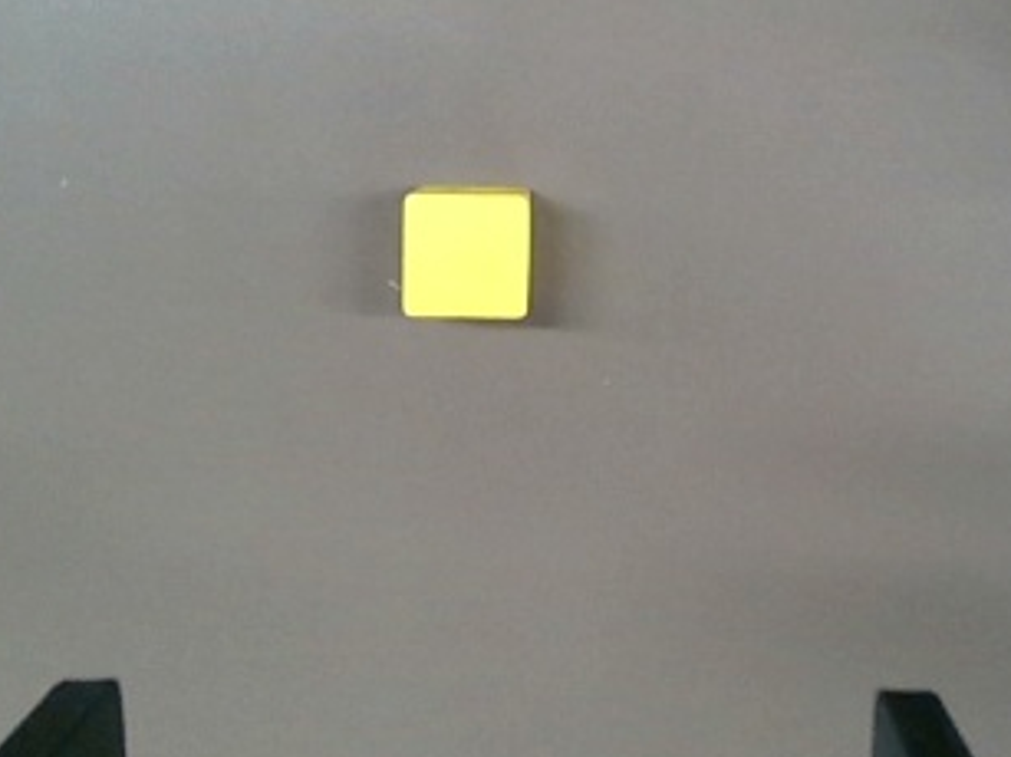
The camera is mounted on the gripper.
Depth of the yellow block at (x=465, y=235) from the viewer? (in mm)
499 millimeters.
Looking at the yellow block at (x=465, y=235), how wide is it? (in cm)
Roughly 4.9 centimeters.
